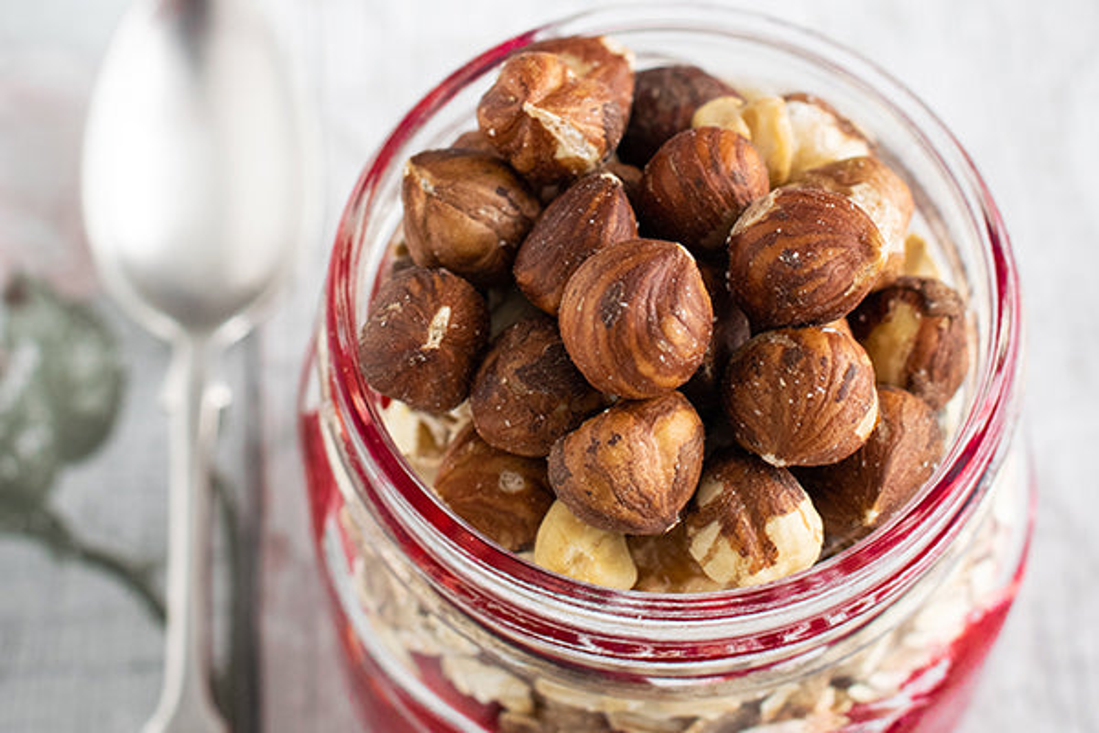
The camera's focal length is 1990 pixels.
1. How far should the jaws open to grab the pile of hazelnut at column 667, row 323 (cm)?
6.1 centimetres
2. Tell me the distance between the camera and the pile of hazelnut at column 667, row 323. Give it in cm.
19.3 centimetres
3. The hazelnut at column 878, row 468 length (cm)?
1.7 centimetres
4. The pile of hazelnut at column 667, row 323 from the hazelnut at column 878, row 468, distance (cm)?
2.8 centimetres
